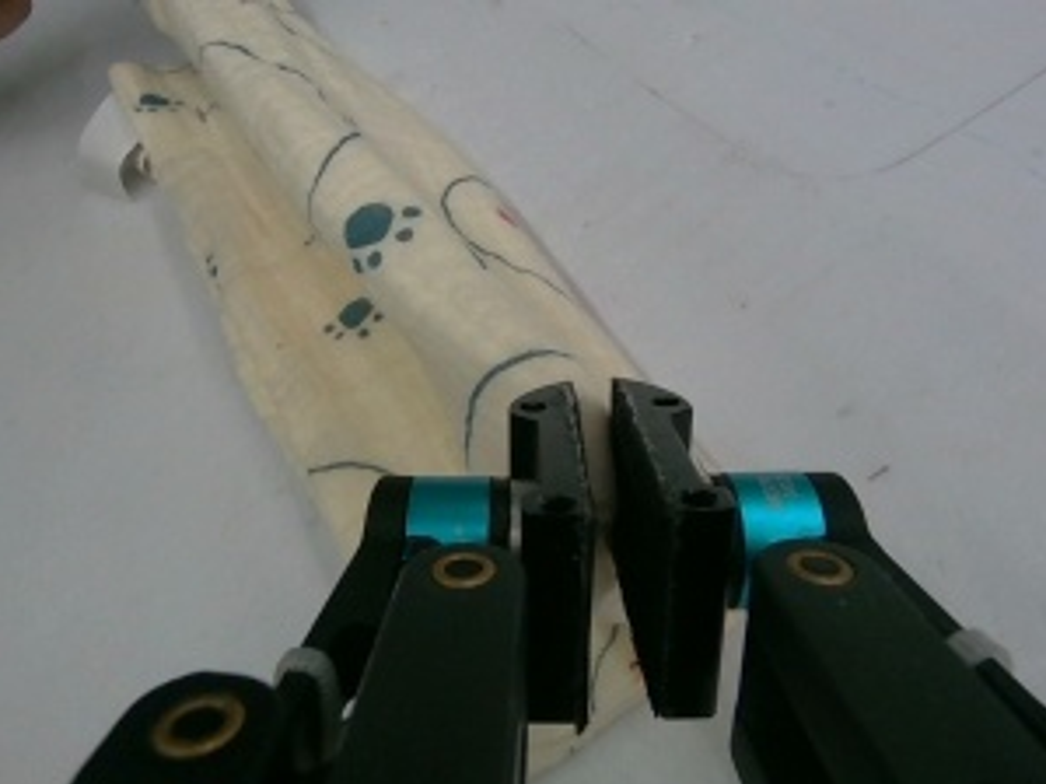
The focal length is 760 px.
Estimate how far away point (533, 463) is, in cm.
9.6
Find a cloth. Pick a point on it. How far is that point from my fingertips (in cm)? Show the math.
Where the fingertips would meet: pixel (573, 463), depth: about 11.2 cm
Cloth: pixel (439, 302), depth: about 14.1 cm
Forward = object depth - fingertip depth = 14.1 - 11.2 = 2.9 cm
Right of the fingertips: about -2.3 cm
Down from the fingertips: about -2.8 cm
Straight-line distance = sqrt(forward^2 + right^2 + down^2) = sqrt(2.9^2 + (-2.3)^2 + (-2.8)^2) = 4.6 cm
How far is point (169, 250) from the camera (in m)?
0.254
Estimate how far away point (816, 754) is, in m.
0.060
